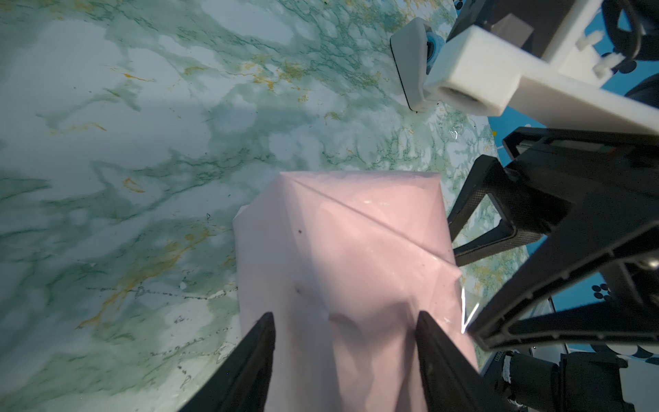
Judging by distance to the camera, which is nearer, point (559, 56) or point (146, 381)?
point (559, 56)

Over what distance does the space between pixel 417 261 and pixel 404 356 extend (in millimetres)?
32

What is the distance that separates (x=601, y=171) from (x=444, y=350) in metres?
0.094

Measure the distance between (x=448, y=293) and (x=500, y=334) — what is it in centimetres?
3.1

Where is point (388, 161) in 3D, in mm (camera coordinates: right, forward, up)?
(58, 304, 37)

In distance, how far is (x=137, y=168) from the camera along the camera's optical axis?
0.150 m

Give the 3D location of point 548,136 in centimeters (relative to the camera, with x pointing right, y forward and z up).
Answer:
(11.4, 12.9, 2.8)

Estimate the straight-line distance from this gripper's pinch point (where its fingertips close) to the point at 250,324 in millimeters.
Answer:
83

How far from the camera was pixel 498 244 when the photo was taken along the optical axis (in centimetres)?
15.9

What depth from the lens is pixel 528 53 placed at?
86mm

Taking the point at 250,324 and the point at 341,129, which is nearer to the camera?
the point at 250,324

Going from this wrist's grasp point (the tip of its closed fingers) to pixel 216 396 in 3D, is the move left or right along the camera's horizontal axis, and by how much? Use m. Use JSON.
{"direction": "left", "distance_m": 0.030}

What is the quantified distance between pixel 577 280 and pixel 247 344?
0.120m

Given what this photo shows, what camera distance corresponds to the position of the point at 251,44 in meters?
0.218

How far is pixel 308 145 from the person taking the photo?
9.22 inches

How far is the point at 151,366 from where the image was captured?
0.449 ft

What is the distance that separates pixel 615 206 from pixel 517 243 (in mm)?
84

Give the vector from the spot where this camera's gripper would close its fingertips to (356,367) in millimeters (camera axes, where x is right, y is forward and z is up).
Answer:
(5, -22, -1)

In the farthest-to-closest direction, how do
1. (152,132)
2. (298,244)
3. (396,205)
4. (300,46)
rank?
(300,46) → (152,132) → (396,205) → (298,244)

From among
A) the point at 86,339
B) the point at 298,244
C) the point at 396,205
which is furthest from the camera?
the point at 86,339

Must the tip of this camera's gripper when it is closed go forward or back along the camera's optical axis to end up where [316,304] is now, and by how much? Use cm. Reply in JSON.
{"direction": "back", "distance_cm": 2.0}

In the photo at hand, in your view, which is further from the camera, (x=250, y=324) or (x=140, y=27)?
(x=140, y=27)

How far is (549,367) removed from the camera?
327 millimetres

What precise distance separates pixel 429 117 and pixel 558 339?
0.343 meters

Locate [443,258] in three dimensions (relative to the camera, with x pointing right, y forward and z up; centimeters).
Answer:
(4.6, 10.8, -2.9)

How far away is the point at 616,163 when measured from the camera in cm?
9.2

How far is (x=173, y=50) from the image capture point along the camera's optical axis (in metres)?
0.177
